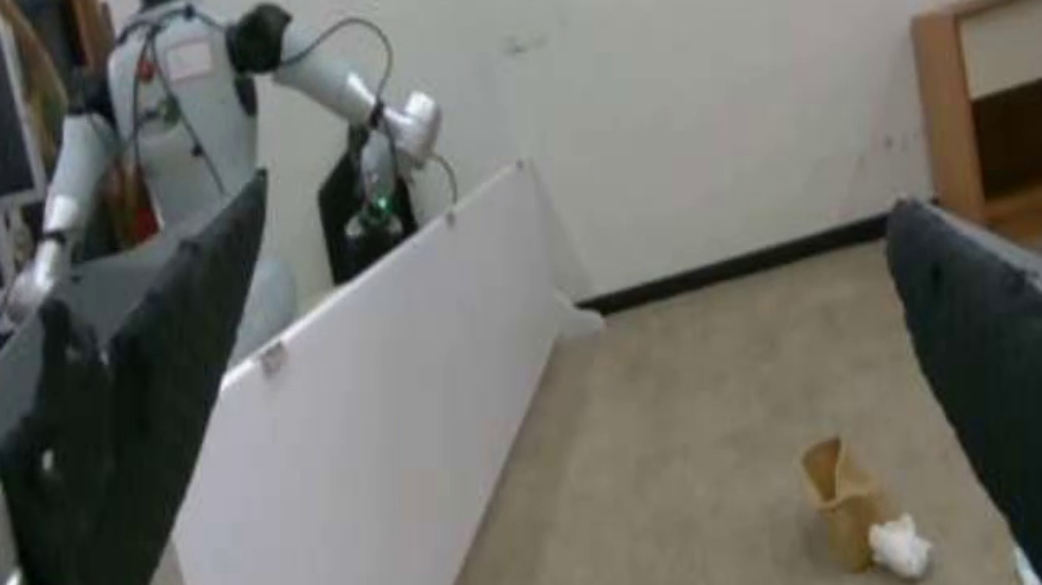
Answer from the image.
[request] Is the brown paper bag's width bigger than 7.2 in?
[reply] no
